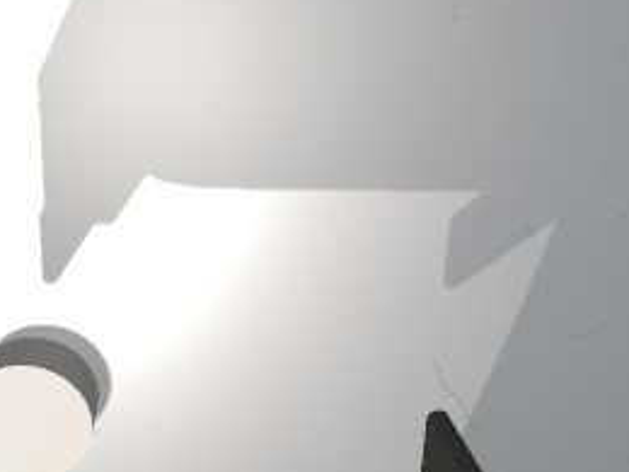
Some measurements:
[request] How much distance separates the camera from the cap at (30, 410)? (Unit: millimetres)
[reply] Approx. 185 millimetres.
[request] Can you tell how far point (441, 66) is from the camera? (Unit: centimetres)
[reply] Approx. 18.8 centimetres.
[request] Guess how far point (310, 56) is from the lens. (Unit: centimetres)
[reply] Approx. 18.1 centimetres.
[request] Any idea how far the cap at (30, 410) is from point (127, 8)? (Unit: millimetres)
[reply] Approx. 103 millimetres.
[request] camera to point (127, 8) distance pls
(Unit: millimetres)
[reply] Approx. 170 millimetres.
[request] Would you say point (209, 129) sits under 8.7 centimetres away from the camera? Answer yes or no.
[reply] No.
